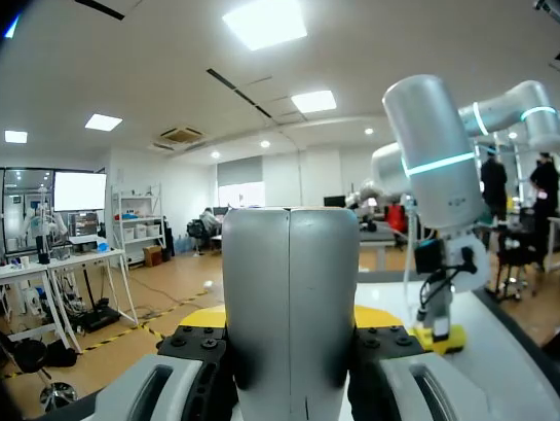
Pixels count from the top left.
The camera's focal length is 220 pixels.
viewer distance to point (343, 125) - 151.9 in
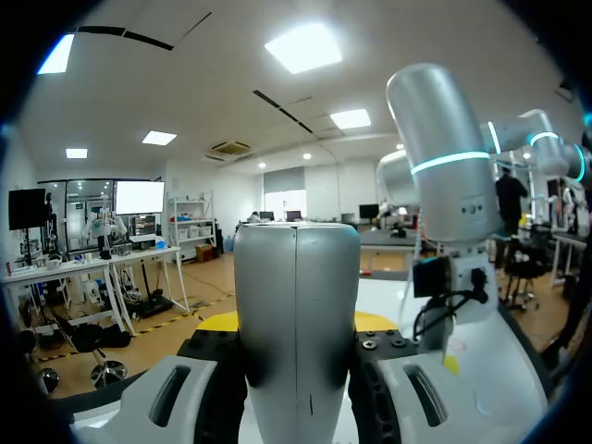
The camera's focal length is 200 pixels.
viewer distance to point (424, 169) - 6.0 in
